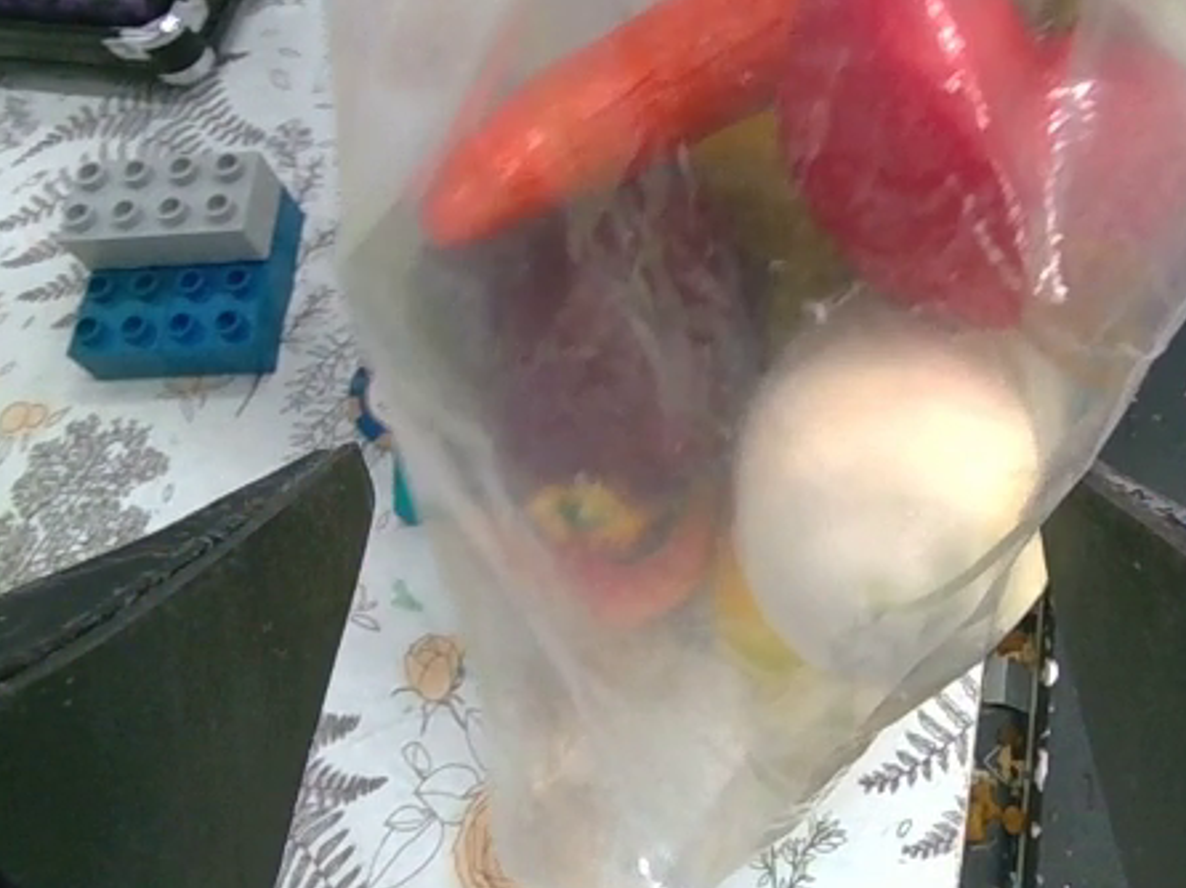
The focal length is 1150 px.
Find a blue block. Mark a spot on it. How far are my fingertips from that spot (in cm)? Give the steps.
Where the fingertips would meet: at (698, 480), depth ≈ 14.9 cm
Blue block: at (174, 323), depth ≈ 37.0 cm
Ahead = object depth − fingertip depth = 37.0 − 14.9 = 22.1 cm
Right of the fingertips ≈ -17.4 cm
Down from the fingertips ≈ -2.3 cm
Straight-line distance = √(ahead² + right² + down²) = √(22.1² + (-17.4)² + (-2.3)²) = 28.2 cm
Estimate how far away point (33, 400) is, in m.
0.385
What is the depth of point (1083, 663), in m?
0.134
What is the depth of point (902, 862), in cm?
29.7
